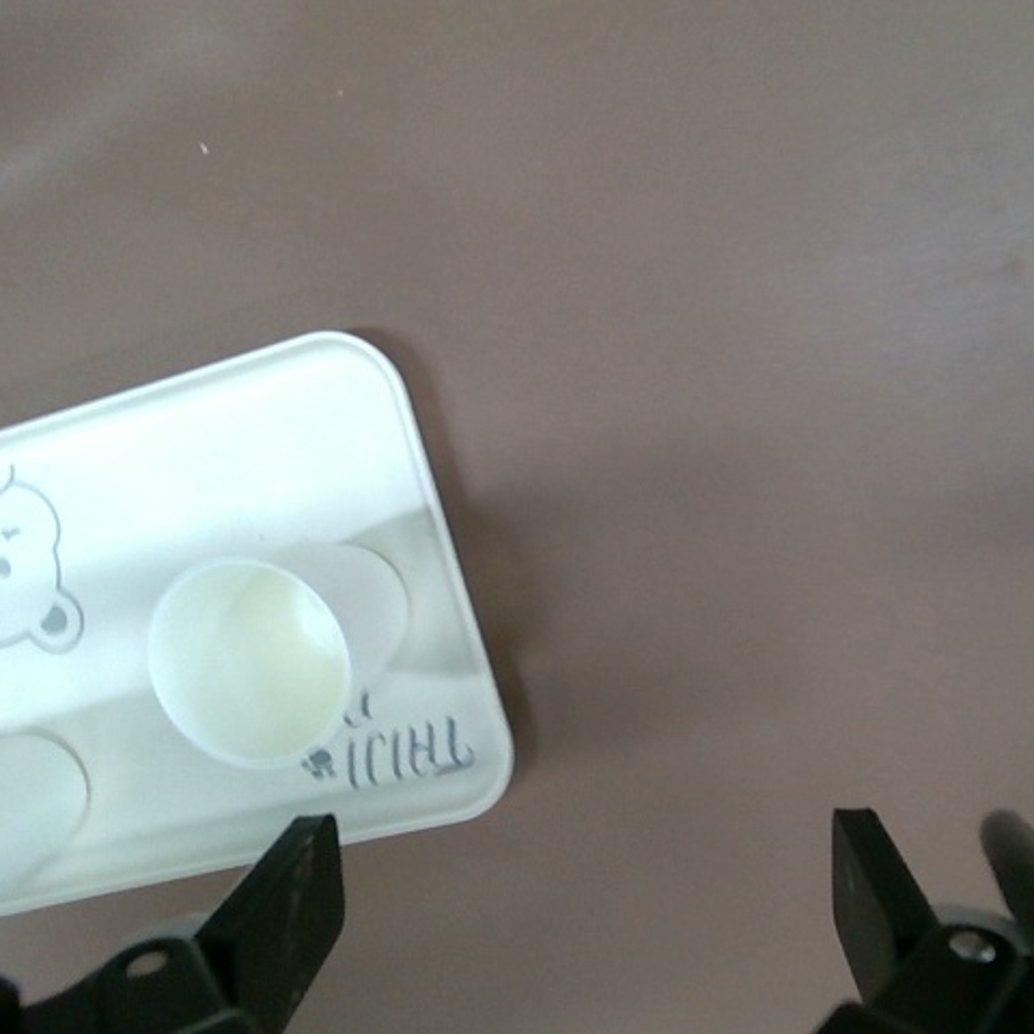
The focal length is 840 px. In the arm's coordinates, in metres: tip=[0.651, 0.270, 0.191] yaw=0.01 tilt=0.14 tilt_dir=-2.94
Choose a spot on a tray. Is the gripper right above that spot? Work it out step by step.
Tray: pixel (278, 446)
Where the gripper would land: (674, 595)
Offset right in the image ≈ -0.170 m
Offset up in the image ≈ 0.066 m
Image right, in the arm's axes = (cos(yaw), sin(yaw)) = (cos(0.01), sin(0.01)) = (1.000, 0.010)
Image up, in the arm's axes = (-sin(yaw), cos(yaw)) = (-0.010, 1.000)
Move = offset right × image right + offset up × image up = -0.170 × (1.000, 0.010) + 0.066 × (-0.010, 1.000) = (-0.171, 0.064) m
New position = tip + move = (0.651, 0.270) + (-0.171, 0.064) = (0.480, 0.334) m
Length of the move = √((-0.171)² + 0.064²) = 0.183 m
Lined up (within 0.02 m)? 0.183 ≥ 0.02, so no
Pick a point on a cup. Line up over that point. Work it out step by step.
Cup: pixel (259, 645)
Where the gripper would land: (674, 595)
Offset right in the image ≈ -0.162 m
Offset up in the image ≈ -0.011 m
Image right, in the arm's axes = (cos(yaw), sin(yaw)) = (cos(0.01), sin(0.01)) = (1.000, 0.010)
Image up, in the arm's axes = (-sin(yaw), cos(yaw)) = (-0.010, 1.000)
Move = offset right × image right + offset up × image up = -0.162 × (1.000, 0.010) + (-0.011) × (-0.010, 1.000) = (-0.162, -0.013) m
New position = tip + move = (0.651, 0.270) + (-0.162, -0.013) = (0.489, 0.257) m
Length of the move = √((-0.162)² + (-0.013)²) = 0.163 m
Lined up before moving (within 0.02 m)? 0.163 ≥ 0.02, so no
